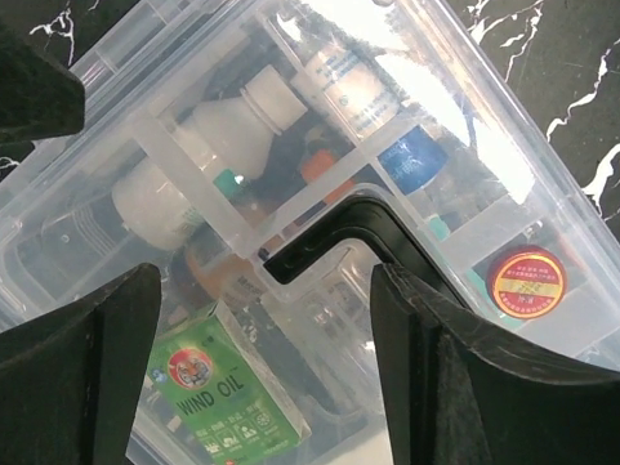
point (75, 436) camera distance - 3 inches
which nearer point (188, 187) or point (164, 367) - point (188, 187)
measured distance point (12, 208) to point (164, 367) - 3 inches
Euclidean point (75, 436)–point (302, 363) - 4 inches
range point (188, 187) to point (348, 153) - 2 inches
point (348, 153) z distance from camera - 6 inches
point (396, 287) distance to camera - 5 inches
